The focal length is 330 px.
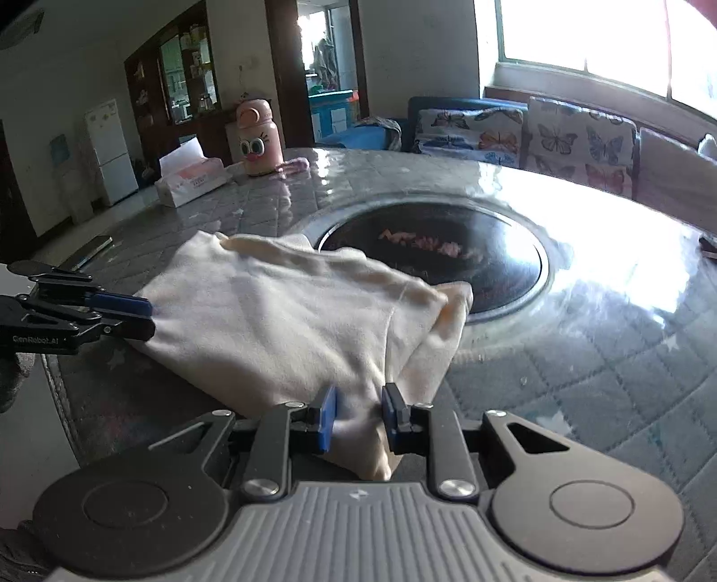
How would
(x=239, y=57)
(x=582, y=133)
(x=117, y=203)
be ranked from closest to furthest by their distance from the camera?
1. (x=582, y=133)
2. (x=239, y=57)
3. (x=117, y=203)

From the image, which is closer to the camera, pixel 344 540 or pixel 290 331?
pixel 344 540

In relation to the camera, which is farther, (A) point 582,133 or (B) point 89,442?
(A) point 582,133

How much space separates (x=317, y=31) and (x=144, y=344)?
14.955 ft

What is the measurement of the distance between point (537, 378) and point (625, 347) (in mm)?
93

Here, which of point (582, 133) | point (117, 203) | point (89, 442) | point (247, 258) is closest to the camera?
point (89, 442)

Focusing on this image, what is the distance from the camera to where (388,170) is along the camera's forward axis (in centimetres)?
54.9

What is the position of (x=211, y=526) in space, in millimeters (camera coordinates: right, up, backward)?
(-25, -37, -43)

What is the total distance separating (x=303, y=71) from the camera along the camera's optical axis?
2333 mm

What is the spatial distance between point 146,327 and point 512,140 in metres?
1.826

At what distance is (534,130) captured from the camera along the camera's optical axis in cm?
137.1

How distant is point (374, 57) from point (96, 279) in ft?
7.357

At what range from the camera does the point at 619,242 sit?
31.5 cm

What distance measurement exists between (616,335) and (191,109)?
3.973 metres

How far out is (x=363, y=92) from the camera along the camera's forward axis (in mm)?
2003

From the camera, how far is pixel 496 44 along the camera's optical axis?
1.764 metres

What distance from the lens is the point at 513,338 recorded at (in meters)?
0.220

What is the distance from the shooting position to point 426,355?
0.200 metres

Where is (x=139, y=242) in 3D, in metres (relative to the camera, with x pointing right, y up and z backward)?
(-0.344, 0.107, -0.435)

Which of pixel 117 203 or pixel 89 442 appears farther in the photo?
pixel 117 203

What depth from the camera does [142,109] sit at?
335.5 cm

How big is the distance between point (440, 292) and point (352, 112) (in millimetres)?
3960

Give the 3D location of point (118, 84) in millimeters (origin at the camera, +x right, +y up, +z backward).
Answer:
(-3440, 3236, -2962)
